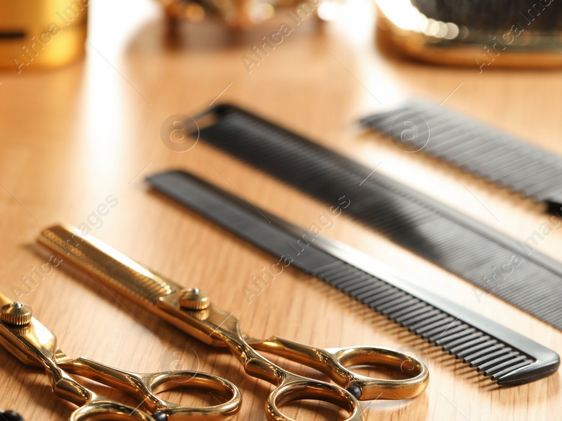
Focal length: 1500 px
Input: The golden scissors near (x=249, y=349) and the brush bristle: which of them is farther from the lens?
Output: brush bristle
Input: How much distance lies between the golden scissors near (x=249, y=349) and the brush bristle near (x=538, y=1), point to point (centimetres)?
Output: 28.3
Input: Hey, which is nearer the camera, the fine-tooth comb near (x=451, y=241) or the gold scissor handle near (x=78, y=394)?
Output: gold scissor handle
